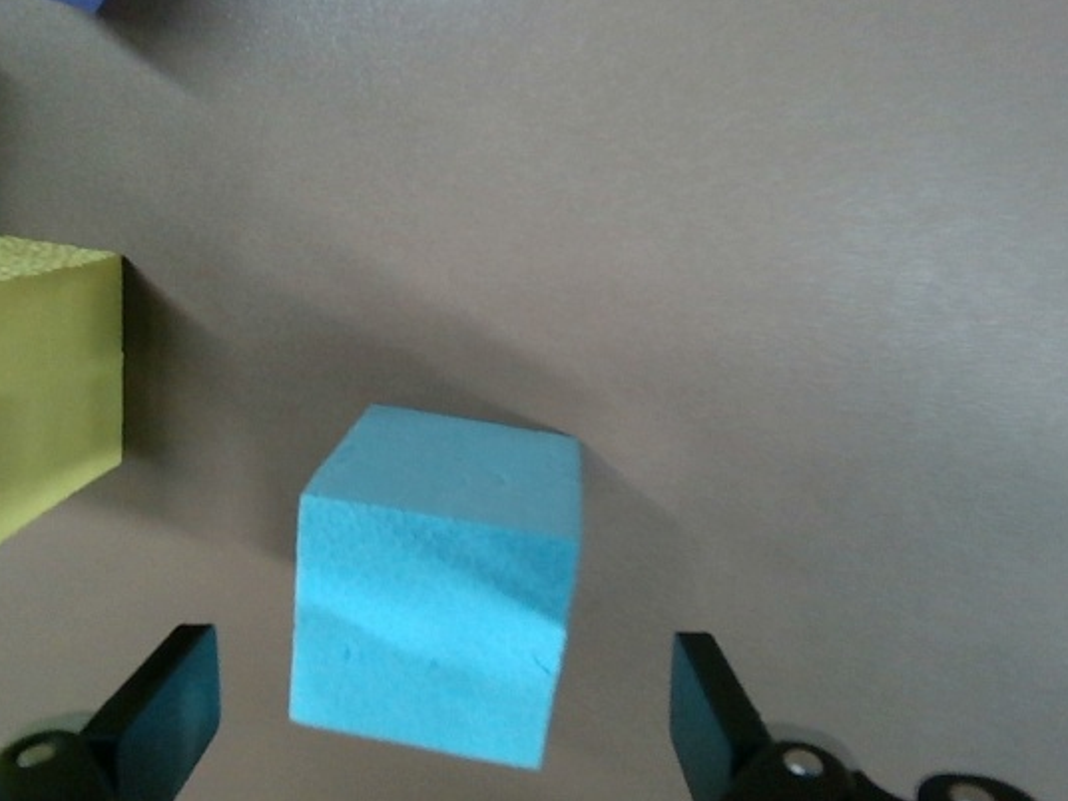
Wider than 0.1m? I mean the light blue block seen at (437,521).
no
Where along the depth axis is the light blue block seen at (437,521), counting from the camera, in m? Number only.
0.159
